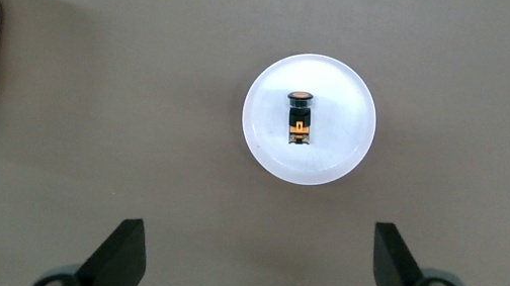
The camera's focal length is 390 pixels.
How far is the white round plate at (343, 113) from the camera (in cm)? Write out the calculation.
True size ≈ 18.6 cm
Edge pixels: (263, 165), (356, 72)
Size in pixels = sqrt((356 - 263)^2 + (165 - 72)^2) = 132 px
Depth = focal length * true size / size in pixels = 390 * 18.6 / 132 = 55.0 cm
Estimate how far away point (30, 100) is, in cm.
58.8
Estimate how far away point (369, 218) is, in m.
0.573
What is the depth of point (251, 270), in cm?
59.4
